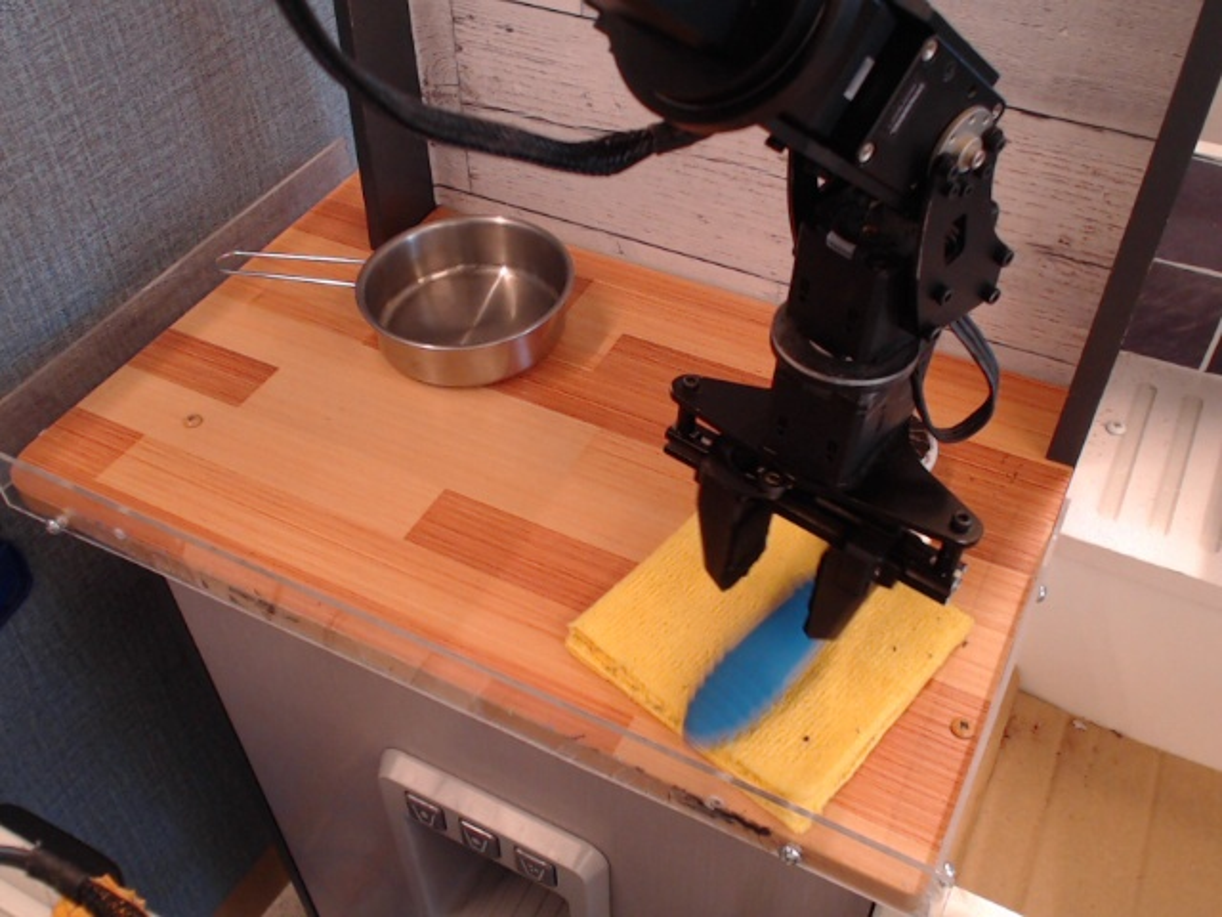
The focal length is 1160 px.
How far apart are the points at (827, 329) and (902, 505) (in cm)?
6.0
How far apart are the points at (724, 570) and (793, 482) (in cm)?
5.7
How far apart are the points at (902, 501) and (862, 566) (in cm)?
2.3
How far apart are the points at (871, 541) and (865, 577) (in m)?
0.011
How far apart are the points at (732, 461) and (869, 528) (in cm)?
4.7
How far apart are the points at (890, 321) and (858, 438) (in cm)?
3.8
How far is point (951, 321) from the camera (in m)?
0.300
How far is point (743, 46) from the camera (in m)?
0.195
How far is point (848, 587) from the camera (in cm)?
34.7
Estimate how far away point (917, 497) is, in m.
0.332
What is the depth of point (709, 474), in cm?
35.9
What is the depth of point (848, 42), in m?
0.221
